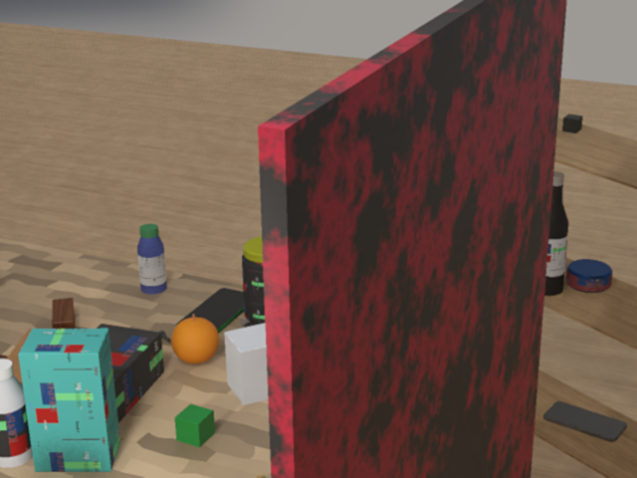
| sensor-to-phone at (220,308) distance | 1.7m. |
| sensor-to-block at (63,314) distance | 1.7m. |
| sensor-to-spot at (149,376) distance | 1.5m. |
